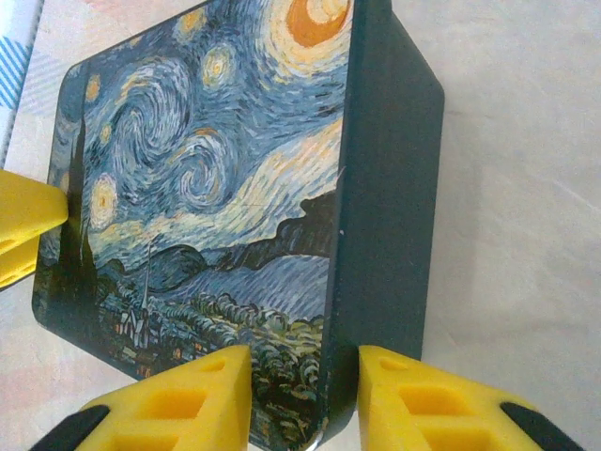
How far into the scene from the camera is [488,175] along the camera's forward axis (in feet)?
0.44

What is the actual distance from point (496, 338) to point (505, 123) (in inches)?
2.99

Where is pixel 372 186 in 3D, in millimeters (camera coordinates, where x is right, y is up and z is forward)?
(19, 10, 91)

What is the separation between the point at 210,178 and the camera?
0.11m

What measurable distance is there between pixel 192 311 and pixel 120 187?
0.207 feet

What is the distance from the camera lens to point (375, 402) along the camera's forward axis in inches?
2.69

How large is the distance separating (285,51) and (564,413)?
0.446 feet

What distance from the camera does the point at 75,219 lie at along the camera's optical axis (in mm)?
163

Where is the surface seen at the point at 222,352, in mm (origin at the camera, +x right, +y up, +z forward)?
(-17, -29, 86)

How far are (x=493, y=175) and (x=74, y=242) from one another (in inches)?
6.81

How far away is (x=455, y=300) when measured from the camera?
135 millimetres

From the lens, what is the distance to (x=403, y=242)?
0.363 feet

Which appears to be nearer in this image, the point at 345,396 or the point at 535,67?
the point at 345,396

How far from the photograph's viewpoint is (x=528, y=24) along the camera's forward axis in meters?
0.13

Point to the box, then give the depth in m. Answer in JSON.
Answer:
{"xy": [236, 189], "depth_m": 0.102}

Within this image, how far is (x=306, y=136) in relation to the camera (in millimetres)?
89

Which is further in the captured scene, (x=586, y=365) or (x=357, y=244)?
(x=586, y=365)
